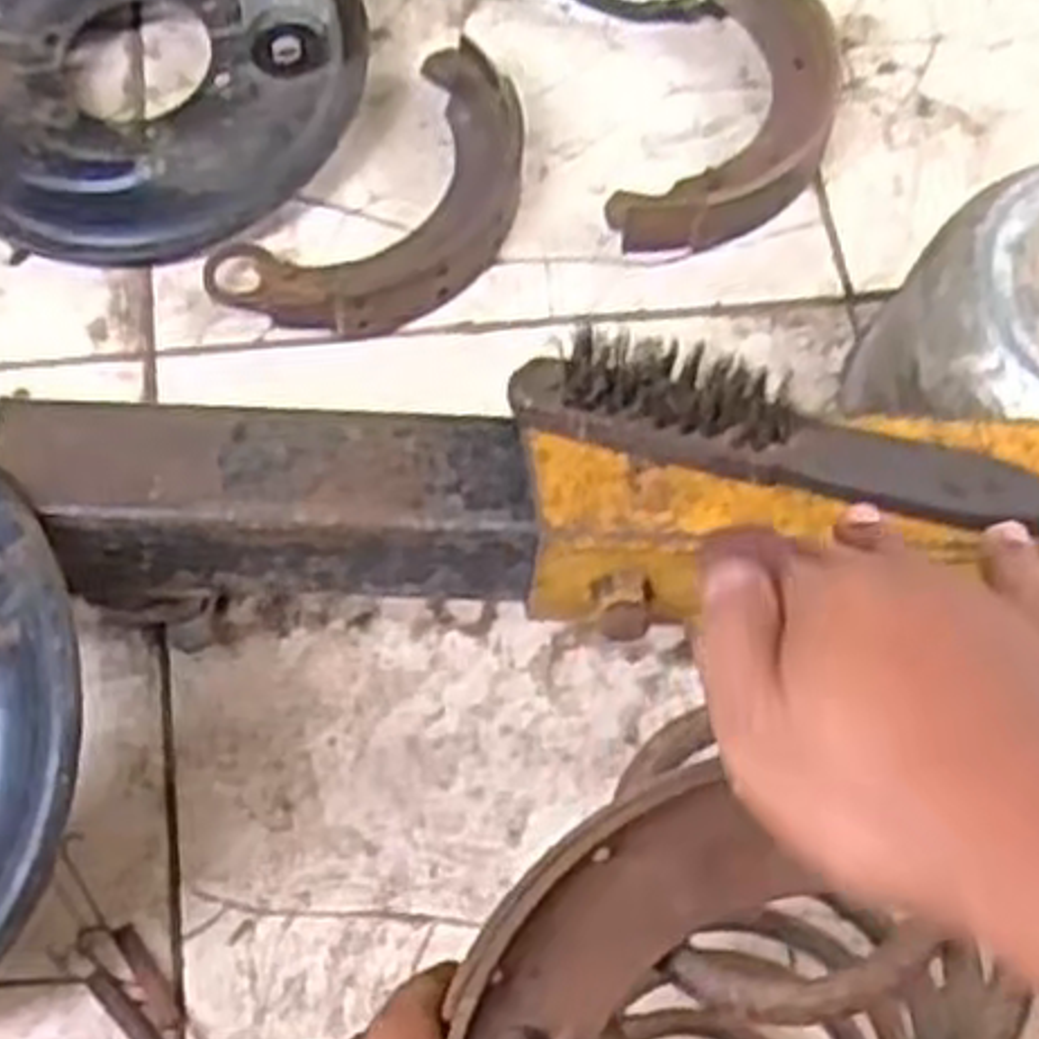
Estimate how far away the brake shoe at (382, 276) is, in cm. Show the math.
Edges: (219, 304), (490, 59)
Actual span parallel to the image plane ≈ 21.5 cm
Span in pixels = √((490 - 219)² + (304 - 59)²) = 365 px
Focal length ≈ 1570 px
Depth = focal length × actual span / span in pixels = 1570 × 21.5 / 365 = 92.5 cm
